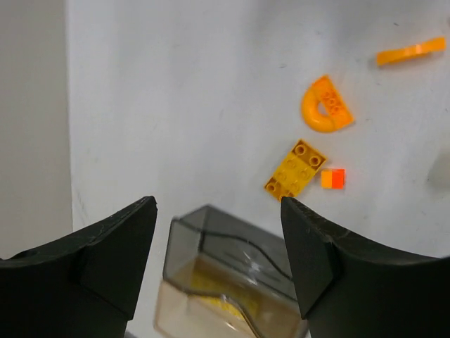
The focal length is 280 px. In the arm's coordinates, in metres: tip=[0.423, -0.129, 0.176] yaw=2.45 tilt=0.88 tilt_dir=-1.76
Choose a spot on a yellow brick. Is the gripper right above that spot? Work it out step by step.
Yellow brick: pixel (295, 167)
Going straight down, the gripper lands at: (290, 171)
Offset right in the image ≈ 0.005 m
Offset up in the image ≈ 0.004 m
Image right, in the arm's axes = (cos(yaw), sin(yaw)) = (cos(2.45), sin(2.45)) = (-0.770, 0.638)
Image up, in the arm's axes = (-sin(yaw), cos(yaw)) = (-0.638, -0.770)
Move = offset right · image right + offset up · image up = 0.005 · (-0.770, 0.638) + 0.004 · (-0.638, -0.770) = (-0.006, 0.000) m
Target = tip + move = (0.423, -0.129) + (-0.006, 0.000) = (0.417, -0.129) m
Distance to move = √((-0.006)² + 0.000²) = 0.006 m
Lined up (within 0.02 m)? 0.006 < 0.02, so yes
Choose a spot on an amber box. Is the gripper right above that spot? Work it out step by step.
Amber box: pixel (200, 317)
Going straight down, the gripper lands at: (290, 171)
Offset right in the image ≈ -0.127 m
Offset up in the image ≈ -0.213 m
Image right, in the arm's axes = (cos(yaw), sin(yaw)) = (cos(2.45), sin(2.45)) = (-0.770, 0.638)
Image up, in the arm's axes = (-sin(yaw), cos(yaw)) = (-0.638, -0.770)
Move = offset right · image right + offset up · image up = -0.127 · (-0.770, 0.638) + (-0.213) · (-0.638, -0.770) = (0.234, 0.083) m
Target = tip + move = (0.423, -0.129) + (0.234, 0.083) = (0.657, -0.046) m
Distance to move = √(0.234² + 0.083²) = 0.248 m
Lined up (within 0.02 m)? 0.248 ≥ 0.02, so no
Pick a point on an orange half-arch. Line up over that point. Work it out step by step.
Orange half-arch: pixel (325, 105)
Going straight down, the gripper lands at: (290, 171)
Offset right in the image ≈ 0.028 m
Offset up in the image ≈ 0.059 m
Image right, in the arm's axes = (cos(yaw), sin(yaw)) = (cos(2.45), sin(2.45)) = (-0.770, 0.638)
Image up, in the arm's axes = (-sin(yaw), cos(yaw)) = (-0.638, -0.770)
Move = offset right · image right + offset up · image up = 0.028 · (-0.770, 0.638) + 0.059 · (-0.638, -0.770) = (-0.059, -0.028) m
Target = tip + move = (0.423, -0.129) + (-0.059, -0.028) = (0.364, -0.157) m
Distance to move = √((-0.059)² + (-0.028)²) = 0.065 m
Lined up before moving (within 0.02 m)? 0.065 ≥ 0.02, so no
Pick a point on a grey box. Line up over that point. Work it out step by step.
Grey box: pixel (232, 243)
Going straight down, the gripper lands at: (290, 171)
Offset right in the image ≈ -0.076 m
Offset up in the image ≈ -0.095 m
Image right, in the arm's axes = (cos(yaw), sin(yaw)) = (cos(2.45), sin(2.45)) = (-0.770, 0.638)
Image up, in the arm's axes = (-sin(yaw), cos(yaw)) = (-0.638, -0.770)
Move = offset right · image right + offset up · image up = -0.076 · (-0.770, 0.638) + (-0.095) · (-0.638, -0.770) = (0.119, 0.025) m
Target = tip + move = (0.423, -0.129) + (0.119, 0.025) = (0.542, -0.104) m
Distance to move = √(0.119² + 0.025²) = 0.122 m
Lined up before moving (within 0.02 m)? 0.122 ≥ 0.02, so no
